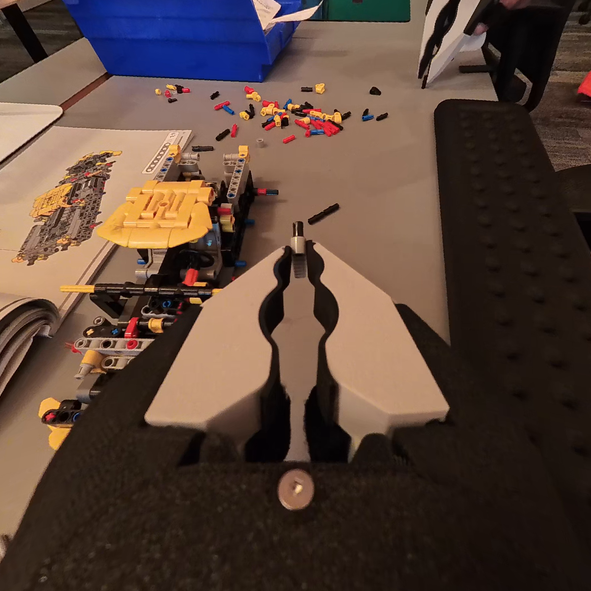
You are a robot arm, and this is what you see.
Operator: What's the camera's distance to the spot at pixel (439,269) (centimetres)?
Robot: 23.6
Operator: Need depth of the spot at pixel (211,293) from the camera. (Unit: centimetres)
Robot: 19.1
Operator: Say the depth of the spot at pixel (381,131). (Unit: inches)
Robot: 13.7
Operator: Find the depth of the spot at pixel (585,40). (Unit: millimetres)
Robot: 2075
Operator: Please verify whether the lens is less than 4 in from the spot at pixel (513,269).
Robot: No
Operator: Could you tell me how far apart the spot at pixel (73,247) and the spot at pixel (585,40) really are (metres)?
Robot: 3.478
